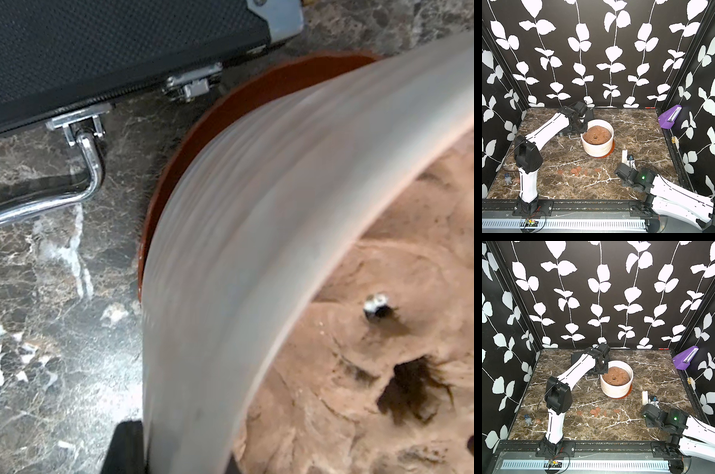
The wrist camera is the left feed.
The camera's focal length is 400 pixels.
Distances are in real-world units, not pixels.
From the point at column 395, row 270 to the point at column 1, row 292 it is 8 inches.
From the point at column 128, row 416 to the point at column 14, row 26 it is 8 inches.
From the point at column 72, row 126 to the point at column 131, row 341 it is 5 inches.
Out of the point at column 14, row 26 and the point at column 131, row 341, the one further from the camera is the point at column 131, row 341.
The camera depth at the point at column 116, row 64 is 6 inches.
